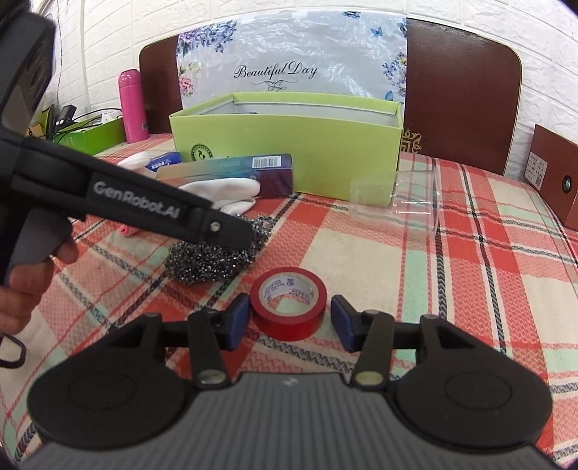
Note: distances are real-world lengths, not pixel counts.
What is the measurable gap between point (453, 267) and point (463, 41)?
376 mm

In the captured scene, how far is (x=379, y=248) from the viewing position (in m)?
0.219

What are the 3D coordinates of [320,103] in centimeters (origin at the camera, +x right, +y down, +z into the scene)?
(4.6, -19.8, 36.7)

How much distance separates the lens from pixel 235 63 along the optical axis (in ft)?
1.464

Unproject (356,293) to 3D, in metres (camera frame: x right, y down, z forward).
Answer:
(0.046, 0.040, 0.179)

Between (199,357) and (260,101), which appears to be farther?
(260,101)

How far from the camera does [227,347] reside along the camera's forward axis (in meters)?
0.094

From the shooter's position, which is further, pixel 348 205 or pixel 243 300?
pixel 348 205

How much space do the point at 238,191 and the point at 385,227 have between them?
141 mm

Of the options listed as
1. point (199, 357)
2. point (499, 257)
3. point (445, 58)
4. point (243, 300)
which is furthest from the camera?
point (445, 58)

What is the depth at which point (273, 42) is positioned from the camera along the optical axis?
0.399 metres

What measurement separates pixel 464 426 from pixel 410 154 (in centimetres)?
43.3

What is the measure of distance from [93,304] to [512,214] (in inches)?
17.49

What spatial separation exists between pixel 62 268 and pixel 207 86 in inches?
18.38

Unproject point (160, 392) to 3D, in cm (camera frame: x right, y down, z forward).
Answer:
(-2.9, 3.5, 4.7)

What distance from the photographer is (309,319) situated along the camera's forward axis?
129 mm

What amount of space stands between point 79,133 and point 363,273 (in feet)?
2.291

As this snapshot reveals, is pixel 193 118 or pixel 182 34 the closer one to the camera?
pixel 193 118

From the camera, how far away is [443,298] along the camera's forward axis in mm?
170

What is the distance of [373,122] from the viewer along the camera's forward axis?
355 mm

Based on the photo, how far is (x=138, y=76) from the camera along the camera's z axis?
0.503 m

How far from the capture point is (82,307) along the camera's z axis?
0.511 ft

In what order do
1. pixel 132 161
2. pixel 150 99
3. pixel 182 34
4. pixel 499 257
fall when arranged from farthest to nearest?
pixel 150 99, pixel 182 34, pixel 132 161, pixel 499 257
